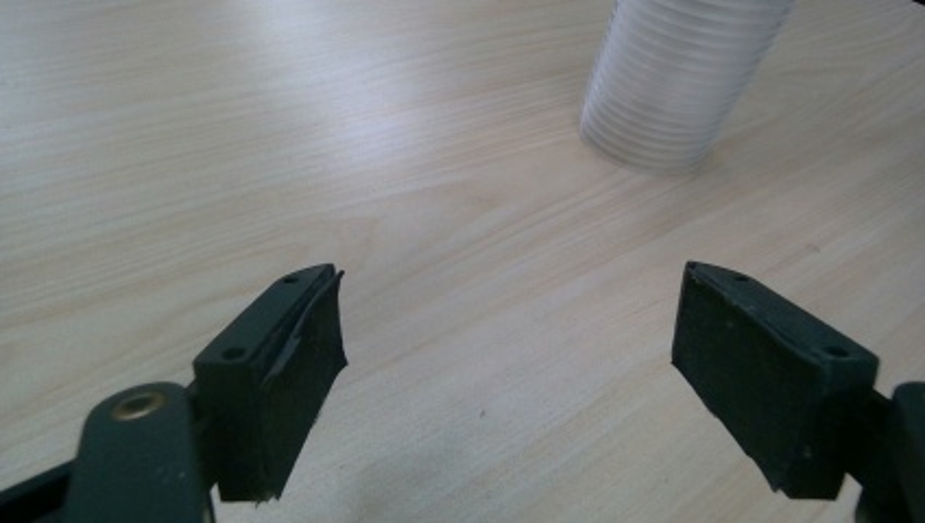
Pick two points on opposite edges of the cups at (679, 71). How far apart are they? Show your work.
Actual size ≈ 6.5 cm
Endpoints: (603, 46), (741, 93)
Size in the image = √((741 − 603)² + (93 − 46)²) = 146 px
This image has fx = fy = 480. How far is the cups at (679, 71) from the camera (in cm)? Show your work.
Depth = focal length × actual size ÷ size in the image = 480 × 6.5 ÷ 146 = 21.4 cm
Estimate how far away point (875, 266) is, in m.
0.212
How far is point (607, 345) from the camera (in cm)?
17.3
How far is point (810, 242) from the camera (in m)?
0.218
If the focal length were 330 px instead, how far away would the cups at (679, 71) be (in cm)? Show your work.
Depth = focal length × actual size ÷ size in the image = 330 × 6.5 ÷ 146 = 14.7 cm
